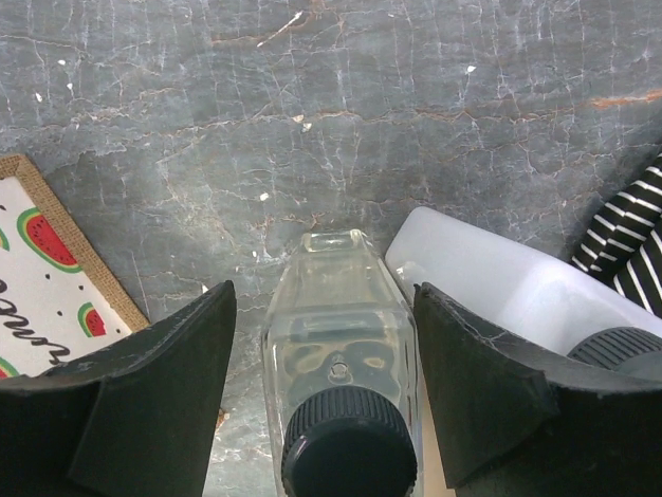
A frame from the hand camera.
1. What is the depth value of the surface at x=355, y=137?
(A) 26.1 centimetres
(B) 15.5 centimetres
A
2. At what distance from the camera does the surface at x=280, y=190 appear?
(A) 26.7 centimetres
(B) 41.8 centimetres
A
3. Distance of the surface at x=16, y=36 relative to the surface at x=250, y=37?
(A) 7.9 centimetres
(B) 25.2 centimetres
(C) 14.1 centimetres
C
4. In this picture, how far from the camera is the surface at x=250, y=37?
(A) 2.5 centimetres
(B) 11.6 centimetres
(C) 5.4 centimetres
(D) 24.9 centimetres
D
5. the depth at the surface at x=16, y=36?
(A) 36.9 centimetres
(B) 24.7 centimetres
B
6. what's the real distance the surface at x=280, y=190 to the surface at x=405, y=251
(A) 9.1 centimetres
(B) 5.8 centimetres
A
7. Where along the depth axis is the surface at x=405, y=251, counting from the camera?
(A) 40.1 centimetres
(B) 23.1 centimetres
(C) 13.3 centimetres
B
